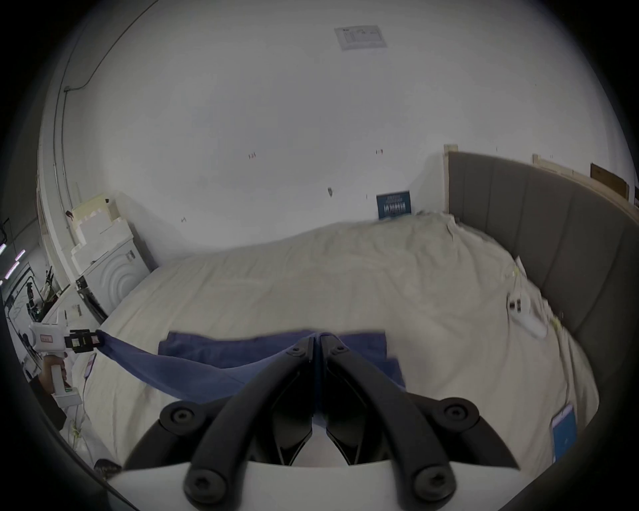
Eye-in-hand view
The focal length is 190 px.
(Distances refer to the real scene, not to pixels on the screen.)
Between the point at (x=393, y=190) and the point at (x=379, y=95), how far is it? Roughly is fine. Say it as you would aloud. Forty-eight centimetres.
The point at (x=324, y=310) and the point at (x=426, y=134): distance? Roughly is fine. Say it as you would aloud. Ninety-one centimetres.
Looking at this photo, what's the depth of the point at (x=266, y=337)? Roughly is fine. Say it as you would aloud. Forty-two centimetres.
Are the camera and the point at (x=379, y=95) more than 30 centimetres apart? Yes.
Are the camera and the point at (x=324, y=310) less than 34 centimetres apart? No.
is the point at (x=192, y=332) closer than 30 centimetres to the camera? No.
